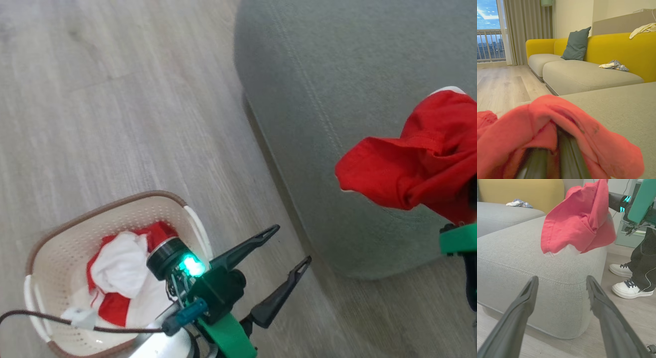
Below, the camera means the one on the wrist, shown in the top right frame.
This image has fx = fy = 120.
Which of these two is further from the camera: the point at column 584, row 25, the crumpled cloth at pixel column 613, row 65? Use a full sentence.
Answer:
Of the point at column 584, row 25 and the crumpled cloth at pixel column 613, row 65, the more distant from the viewpoint is the point at column 584, row 25.
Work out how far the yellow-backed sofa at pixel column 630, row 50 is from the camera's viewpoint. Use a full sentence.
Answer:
Looking through the camera, the yellow-backed sofa at pixel column 630, row 50 is about 1.14 m away.
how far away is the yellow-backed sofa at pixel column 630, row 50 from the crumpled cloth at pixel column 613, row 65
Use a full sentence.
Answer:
In the real scene, the crumpled cloth at pixel column 613, row 65 and the yellow-backed sofa at pixel column 630, row 50 are separated by 0.20 m, point to point.
